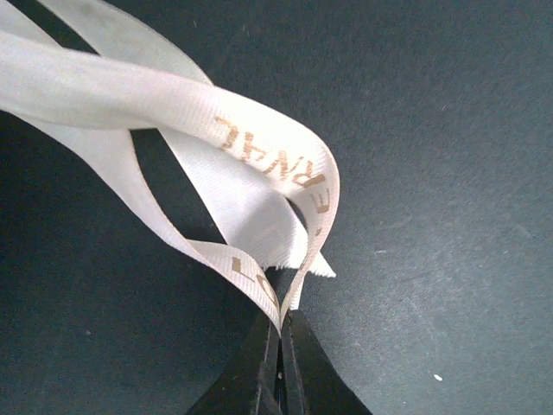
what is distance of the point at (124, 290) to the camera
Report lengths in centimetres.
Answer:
That's 10.9 cm.
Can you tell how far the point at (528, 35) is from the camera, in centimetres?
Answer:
Around 12.1 cm.
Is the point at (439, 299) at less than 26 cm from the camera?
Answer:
Yes
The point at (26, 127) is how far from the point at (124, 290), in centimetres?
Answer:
approx 6.1 cm
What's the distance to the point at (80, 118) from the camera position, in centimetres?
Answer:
That's 10.4 cm.
